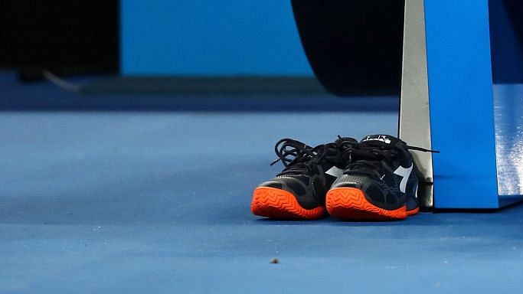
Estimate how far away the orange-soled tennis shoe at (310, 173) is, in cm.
1888.7
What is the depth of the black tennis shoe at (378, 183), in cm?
1889.5
